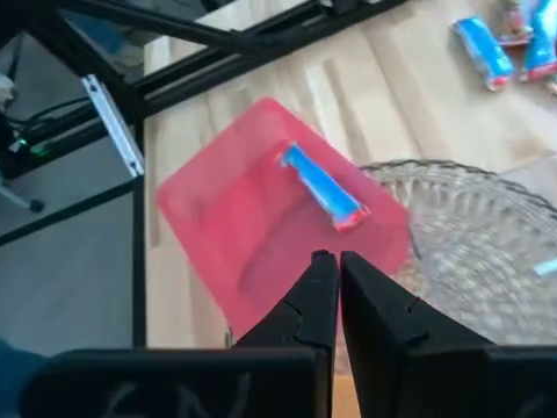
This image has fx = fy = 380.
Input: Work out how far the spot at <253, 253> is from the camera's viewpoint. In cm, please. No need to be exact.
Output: ~45 centimetres
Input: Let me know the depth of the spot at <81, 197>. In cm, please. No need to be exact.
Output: ~192 centimetres
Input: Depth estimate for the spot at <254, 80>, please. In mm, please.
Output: ~575 millimetres
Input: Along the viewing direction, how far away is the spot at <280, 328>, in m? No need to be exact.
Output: ~0.06 metres
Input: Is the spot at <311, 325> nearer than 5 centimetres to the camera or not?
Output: nope
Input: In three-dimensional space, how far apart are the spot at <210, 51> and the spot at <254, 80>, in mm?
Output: ~98 millimetres
